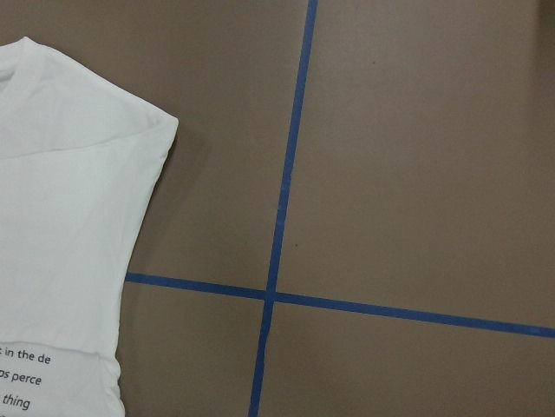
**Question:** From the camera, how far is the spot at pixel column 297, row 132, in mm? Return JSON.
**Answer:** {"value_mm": 435}

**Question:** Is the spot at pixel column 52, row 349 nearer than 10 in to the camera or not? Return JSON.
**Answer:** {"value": false}

